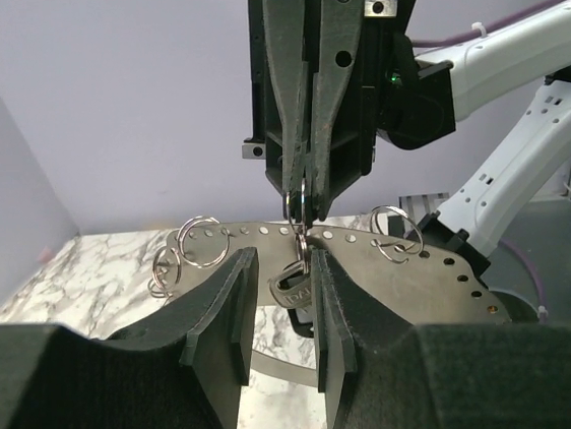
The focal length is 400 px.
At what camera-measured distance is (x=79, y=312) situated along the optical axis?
2.273 feet

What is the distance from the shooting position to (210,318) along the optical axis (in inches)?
3.40

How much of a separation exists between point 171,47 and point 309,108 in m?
0.593

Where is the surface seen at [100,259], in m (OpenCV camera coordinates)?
(-0.377, 0.092, 0.824)

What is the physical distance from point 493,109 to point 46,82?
81.1 centimetres

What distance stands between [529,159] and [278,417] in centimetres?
38.9

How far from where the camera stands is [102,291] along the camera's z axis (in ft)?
2.395

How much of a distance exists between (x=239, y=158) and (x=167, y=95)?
17.4 centimetres

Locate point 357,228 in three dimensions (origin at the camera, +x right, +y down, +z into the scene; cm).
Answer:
(13.3, 2.5, 73.2)

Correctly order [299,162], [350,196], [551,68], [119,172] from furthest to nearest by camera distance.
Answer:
[119,172]
[350,196]
[551,68]
[299,162]

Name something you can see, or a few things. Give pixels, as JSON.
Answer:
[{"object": "keyring", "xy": [418, 235]}, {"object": "small wire ring", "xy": [297, 207]}]

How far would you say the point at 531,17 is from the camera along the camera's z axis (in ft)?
1.098

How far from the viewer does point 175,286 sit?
0.172m

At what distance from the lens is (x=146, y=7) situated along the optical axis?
65.3 cm

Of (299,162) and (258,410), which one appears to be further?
(258,410)

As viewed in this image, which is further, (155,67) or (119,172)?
(119,172)

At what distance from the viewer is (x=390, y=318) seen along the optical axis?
0.085 metres

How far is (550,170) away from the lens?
1.301 ft
